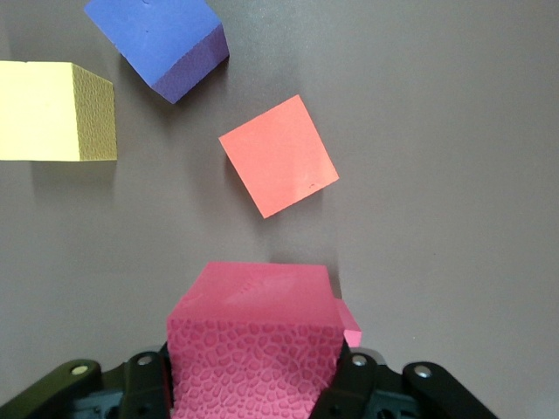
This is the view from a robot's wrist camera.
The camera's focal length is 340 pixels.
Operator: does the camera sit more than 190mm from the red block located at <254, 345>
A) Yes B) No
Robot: B
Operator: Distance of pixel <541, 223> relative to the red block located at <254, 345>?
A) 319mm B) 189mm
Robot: A
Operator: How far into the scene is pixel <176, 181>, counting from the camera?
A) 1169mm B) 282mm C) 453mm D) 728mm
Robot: B
